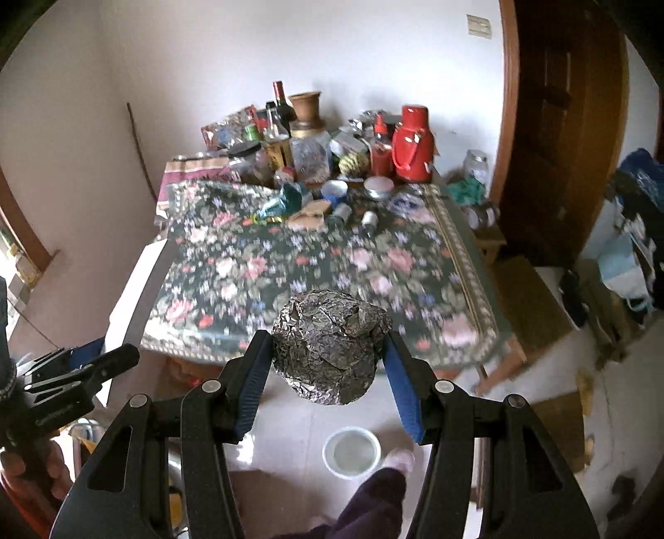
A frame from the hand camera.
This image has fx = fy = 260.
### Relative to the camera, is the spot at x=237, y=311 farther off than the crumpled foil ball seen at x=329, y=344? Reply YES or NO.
YES

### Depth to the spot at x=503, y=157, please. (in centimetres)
roughly 76.9 cm

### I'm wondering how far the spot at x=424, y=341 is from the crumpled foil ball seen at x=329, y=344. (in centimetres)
roughly 25.8 cm

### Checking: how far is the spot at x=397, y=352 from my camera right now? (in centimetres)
roughly 9.6 cm

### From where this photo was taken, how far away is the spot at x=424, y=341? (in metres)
roughly 0.318 m

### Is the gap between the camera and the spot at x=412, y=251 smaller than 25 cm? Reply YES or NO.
NO

